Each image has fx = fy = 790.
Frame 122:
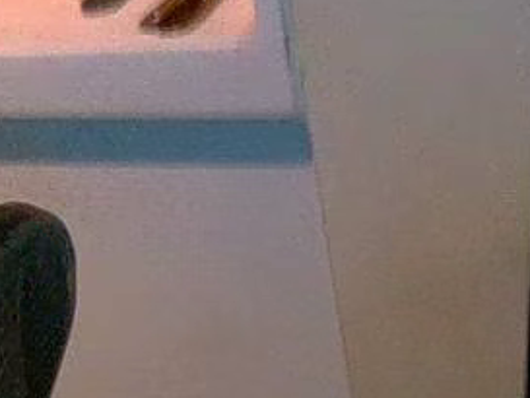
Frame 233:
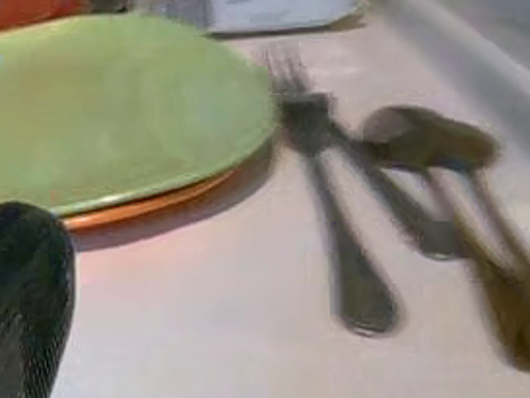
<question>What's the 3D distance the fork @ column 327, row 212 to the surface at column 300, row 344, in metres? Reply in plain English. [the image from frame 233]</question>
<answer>The actual distance between the fork @ column 327, row 212 and the surface at column 300, row 344 is close to 0.078 m.</answer>
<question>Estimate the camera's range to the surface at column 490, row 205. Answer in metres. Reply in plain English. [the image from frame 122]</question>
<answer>The camera sees the surface at column 490, row 205 at a depth of 0.322 m.</answer>
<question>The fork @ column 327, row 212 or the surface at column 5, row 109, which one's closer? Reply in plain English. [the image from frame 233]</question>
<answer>Looking at the surface at column 5, row 109 and the fork @ column 327, row 212, the camera sits closer to the fork @ column 327, row 212.</answer>
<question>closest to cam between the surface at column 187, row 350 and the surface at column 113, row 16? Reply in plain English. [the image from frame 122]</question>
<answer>Depth-wise, of the surface at column 187, row 350 and the surface at column 113, row 16, the nearer is the surface at column 113, row 16.</answer>
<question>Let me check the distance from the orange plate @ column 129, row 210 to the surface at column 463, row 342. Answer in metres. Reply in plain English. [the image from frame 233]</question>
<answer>The direct distance between the orange plate @ column 129, row 210 and the surface at column 463, row 342 works out to 0.122 m.</answer>
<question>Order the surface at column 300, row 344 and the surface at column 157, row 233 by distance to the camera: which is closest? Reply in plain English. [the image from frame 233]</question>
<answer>In the comparison between the surface at column 300, row 344 and the surface at column 157, row 233, the closer to the camera is the surface at column 300, row 344.</answer>
